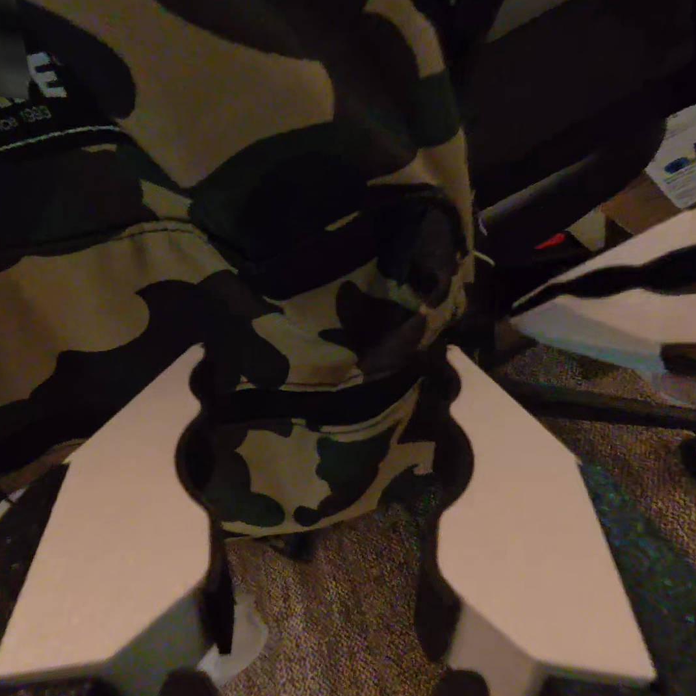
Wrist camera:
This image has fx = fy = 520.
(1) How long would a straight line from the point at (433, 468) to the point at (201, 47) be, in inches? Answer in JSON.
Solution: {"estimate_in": 3.9}
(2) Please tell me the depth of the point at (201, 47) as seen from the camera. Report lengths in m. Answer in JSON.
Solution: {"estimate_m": 0.112}
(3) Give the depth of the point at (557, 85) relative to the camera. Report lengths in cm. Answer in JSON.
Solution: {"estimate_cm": 32.8}
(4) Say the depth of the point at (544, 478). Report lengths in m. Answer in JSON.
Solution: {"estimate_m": 0.090}
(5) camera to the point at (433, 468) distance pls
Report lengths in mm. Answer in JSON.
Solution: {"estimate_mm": 113}
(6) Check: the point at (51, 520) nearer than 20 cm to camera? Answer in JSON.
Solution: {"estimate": true}
